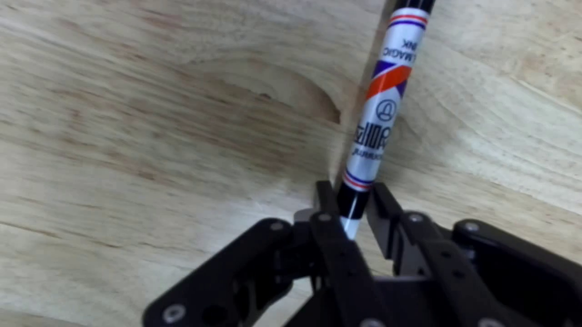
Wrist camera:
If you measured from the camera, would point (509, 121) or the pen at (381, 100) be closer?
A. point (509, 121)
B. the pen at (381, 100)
B
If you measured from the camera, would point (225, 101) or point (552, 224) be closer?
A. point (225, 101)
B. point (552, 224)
A
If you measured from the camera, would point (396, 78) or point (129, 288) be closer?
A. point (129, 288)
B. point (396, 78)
B
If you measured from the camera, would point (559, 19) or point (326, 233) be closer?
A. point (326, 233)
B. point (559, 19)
A
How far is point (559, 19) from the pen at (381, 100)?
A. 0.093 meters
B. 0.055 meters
A
